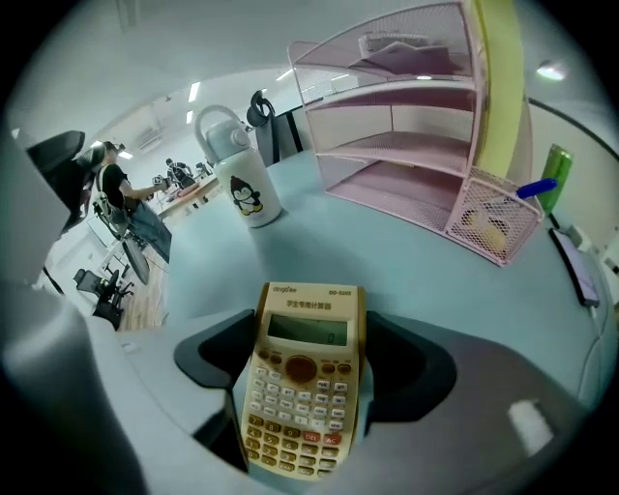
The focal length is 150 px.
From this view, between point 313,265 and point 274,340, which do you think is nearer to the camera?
point 274,340

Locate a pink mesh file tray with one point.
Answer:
[406, 145]

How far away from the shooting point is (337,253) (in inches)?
7.00

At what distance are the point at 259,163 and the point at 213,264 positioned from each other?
0.618 feet

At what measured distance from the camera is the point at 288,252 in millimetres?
200

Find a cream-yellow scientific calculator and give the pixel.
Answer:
[302, 377]

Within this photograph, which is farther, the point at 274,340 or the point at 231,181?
the point at 231,181

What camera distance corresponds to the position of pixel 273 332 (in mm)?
96

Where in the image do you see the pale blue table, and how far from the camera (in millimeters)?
(434, 272), 125 millimeters

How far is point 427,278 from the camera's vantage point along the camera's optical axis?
0.122 m

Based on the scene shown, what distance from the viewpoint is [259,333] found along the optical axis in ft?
0.314

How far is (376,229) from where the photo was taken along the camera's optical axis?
0.624 feet

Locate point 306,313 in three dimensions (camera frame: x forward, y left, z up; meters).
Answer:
(0.099, 0.003, -0.053)

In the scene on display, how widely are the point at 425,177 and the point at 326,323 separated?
13.98 inches

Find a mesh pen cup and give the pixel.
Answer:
(489, 217)

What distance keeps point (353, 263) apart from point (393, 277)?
0.046 m

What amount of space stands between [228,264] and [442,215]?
1.116ft

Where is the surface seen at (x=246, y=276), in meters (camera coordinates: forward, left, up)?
(0.187, 0.089, -0.048)

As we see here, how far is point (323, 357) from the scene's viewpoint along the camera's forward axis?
0.085 m

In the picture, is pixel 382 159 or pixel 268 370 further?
pixel 382 159

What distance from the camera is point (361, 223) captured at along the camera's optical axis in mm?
206
